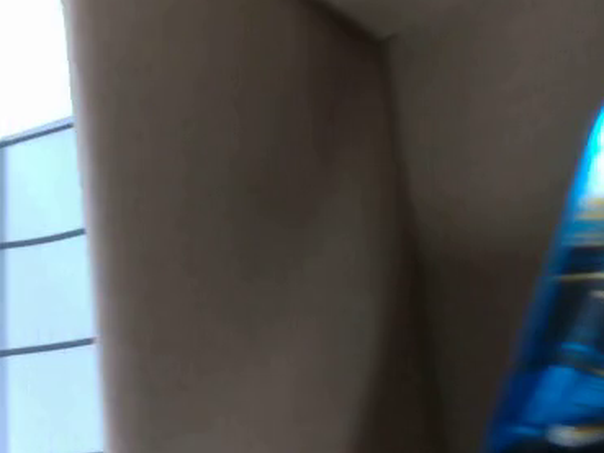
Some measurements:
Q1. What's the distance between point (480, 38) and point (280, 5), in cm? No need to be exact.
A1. approximately 8 cm

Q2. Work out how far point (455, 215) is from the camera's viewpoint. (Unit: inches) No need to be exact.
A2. approximately 12 in

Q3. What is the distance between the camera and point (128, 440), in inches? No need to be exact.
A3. approximately 6 in

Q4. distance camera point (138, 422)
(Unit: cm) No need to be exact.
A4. approximately 17 cm

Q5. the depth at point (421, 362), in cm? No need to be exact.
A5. approximately 28 cm

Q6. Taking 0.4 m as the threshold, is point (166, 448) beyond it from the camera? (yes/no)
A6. no

